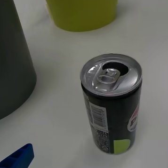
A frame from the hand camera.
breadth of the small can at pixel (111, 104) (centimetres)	5
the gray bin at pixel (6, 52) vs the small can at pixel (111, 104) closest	small can
